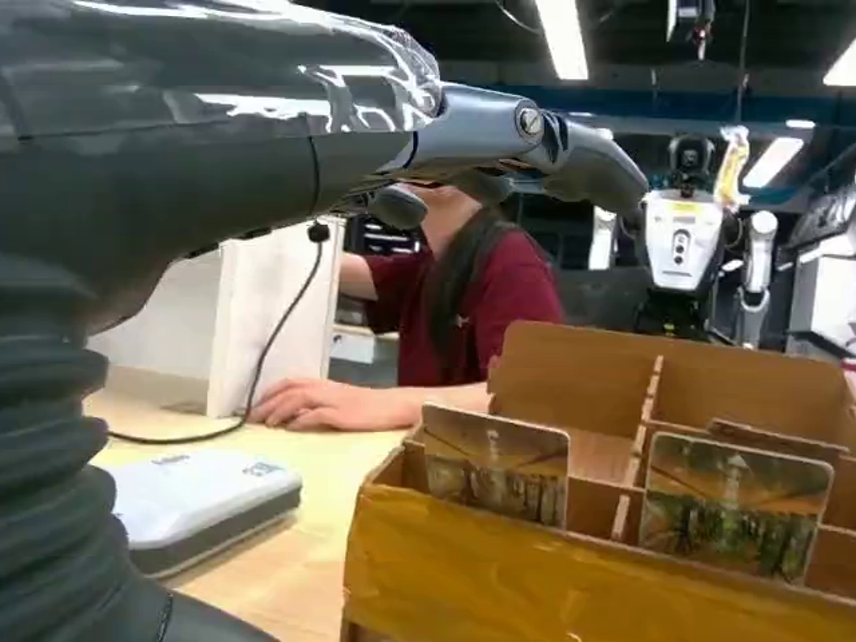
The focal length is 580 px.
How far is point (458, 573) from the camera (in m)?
0.21
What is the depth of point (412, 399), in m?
0.64
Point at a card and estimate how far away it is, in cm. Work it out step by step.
Location: (734, 504)
Endpoints: (646, 491), (818, 524)
Size in pixels = √((818 − 646)² + (524 − 491)²) = 175 px
True size ≈ 5.6 cm
Depth = focal length × true size ÷ size in pixels = 580 × 5.6 ÷ 175 = 18.6 cm
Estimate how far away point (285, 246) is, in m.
0.65
